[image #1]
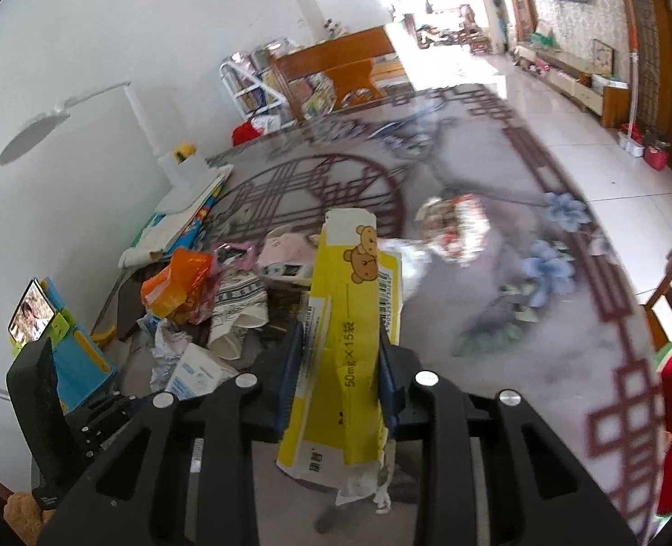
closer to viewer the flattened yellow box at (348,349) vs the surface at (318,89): The flattened yellow box at (348,349).
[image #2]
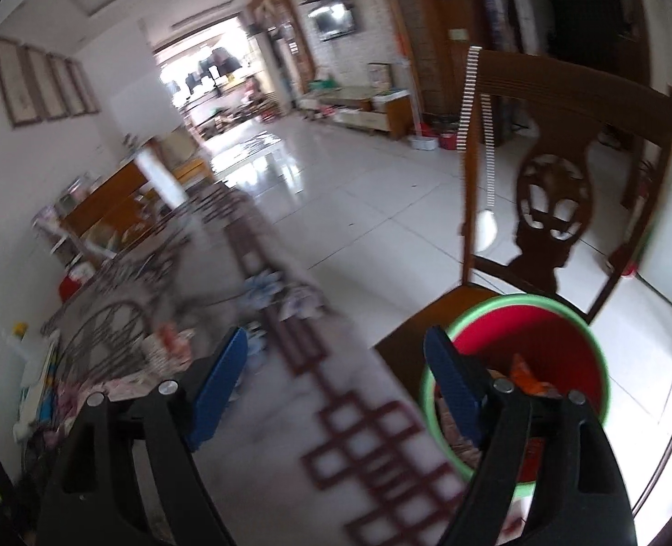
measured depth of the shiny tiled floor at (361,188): 186.5 cm.
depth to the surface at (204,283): 40.4 cm.
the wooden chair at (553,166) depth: 33.9 cm.
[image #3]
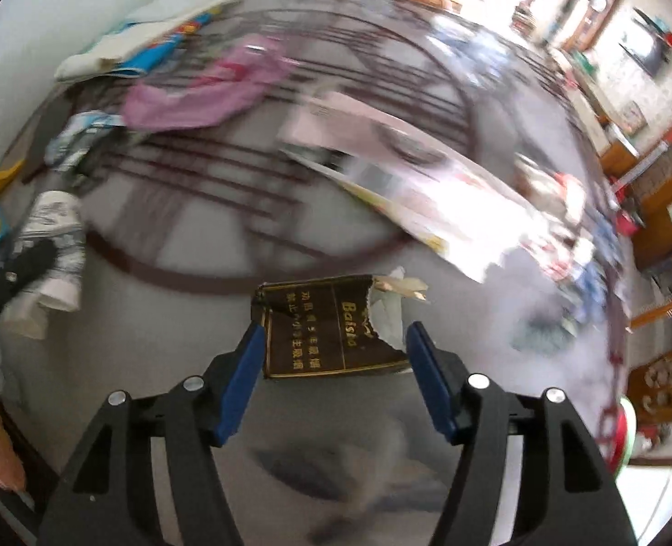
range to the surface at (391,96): 21.6 cm.
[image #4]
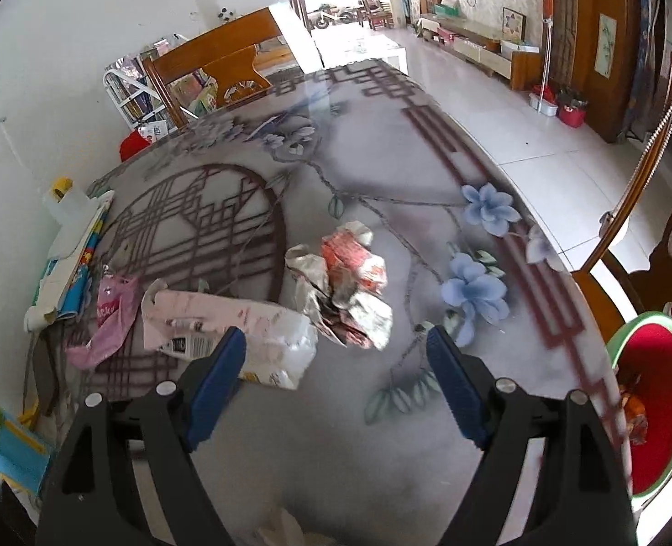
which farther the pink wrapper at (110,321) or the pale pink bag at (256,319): The pink wrapper.
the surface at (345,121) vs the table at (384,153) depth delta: 5.5 cm.
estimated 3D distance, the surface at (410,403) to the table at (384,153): 26.3 cm.
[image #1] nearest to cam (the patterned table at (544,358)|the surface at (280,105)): The patterned table at (544,358).
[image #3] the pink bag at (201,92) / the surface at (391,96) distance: 16.5 cm.
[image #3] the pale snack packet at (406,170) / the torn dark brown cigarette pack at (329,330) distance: 10.6 cm.
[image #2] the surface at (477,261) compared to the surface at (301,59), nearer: The surface at (477,261).
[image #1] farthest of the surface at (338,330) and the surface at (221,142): The surface at (221,142).
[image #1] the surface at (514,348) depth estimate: 18.5 cm.
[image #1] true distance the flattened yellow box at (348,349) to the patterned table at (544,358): 17.7 cm.
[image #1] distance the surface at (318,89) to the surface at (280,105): 45.8 cm.
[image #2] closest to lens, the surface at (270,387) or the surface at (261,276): The surface at (270,387).
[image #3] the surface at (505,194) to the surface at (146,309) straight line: 22.6 cm.
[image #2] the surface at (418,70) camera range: 180.3 cm.
